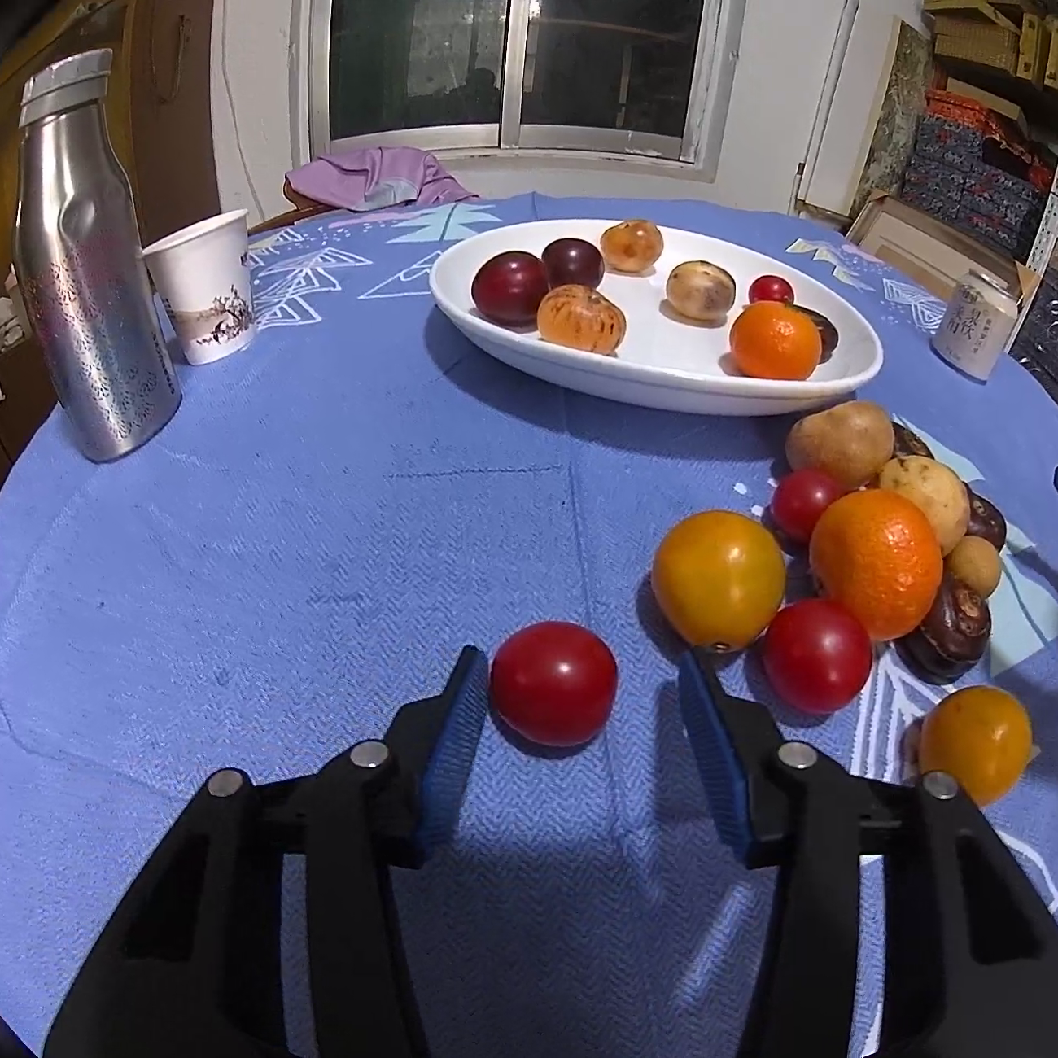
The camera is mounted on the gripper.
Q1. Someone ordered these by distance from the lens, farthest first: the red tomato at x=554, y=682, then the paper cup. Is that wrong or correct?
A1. Wrong.

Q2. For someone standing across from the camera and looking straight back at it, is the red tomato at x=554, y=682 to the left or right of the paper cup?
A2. Left.

